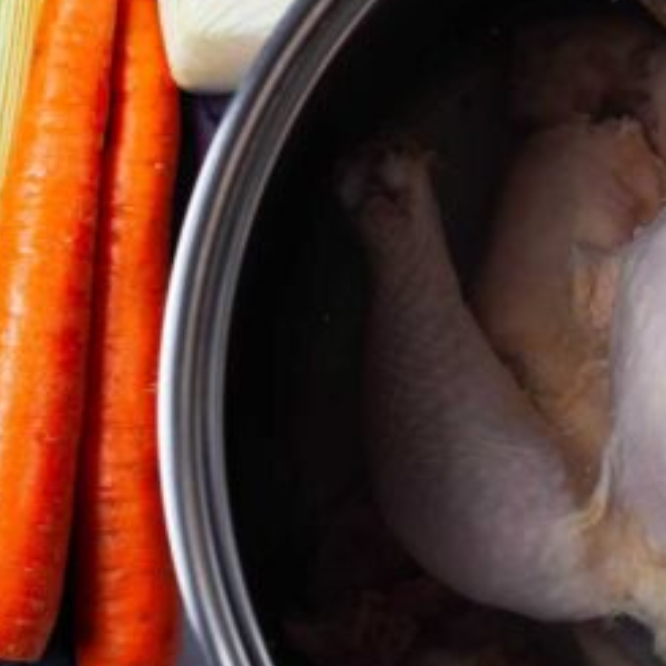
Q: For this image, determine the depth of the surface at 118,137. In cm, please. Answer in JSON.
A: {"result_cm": 63.2}
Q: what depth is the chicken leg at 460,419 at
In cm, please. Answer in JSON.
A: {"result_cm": 58.0}
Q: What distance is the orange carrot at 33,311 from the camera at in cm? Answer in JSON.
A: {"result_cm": 60.3}
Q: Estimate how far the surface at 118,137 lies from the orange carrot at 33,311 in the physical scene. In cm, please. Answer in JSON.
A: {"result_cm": 5.7}
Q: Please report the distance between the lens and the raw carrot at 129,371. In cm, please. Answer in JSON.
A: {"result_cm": 62.5}
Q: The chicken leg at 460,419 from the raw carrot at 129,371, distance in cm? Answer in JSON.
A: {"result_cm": 10.0}
